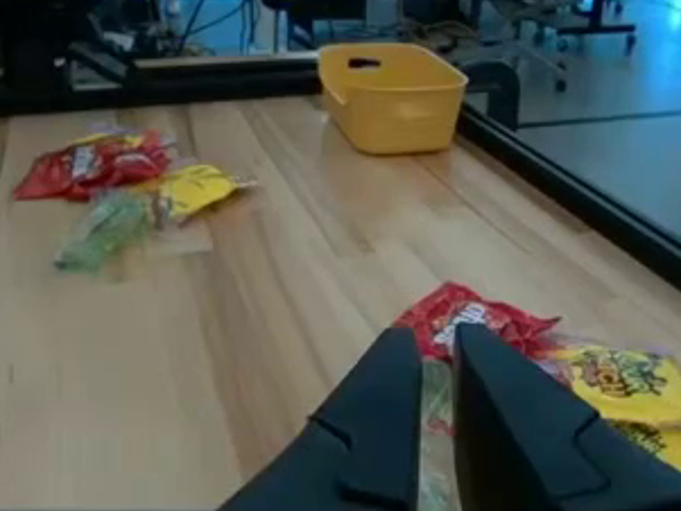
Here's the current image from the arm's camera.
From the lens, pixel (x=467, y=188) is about 556 mm away.
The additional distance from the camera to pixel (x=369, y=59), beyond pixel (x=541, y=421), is 625 mm.
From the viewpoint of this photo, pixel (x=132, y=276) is 427 mm away.
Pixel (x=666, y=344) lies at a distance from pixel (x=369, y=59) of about 418 mm.
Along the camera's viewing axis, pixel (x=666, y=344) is 383 mm out.
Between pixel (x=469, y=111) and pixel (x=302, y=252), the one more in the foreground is pixel (x=302, y=252).
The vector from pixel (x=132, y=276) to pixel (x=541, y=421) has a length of 380 mm.
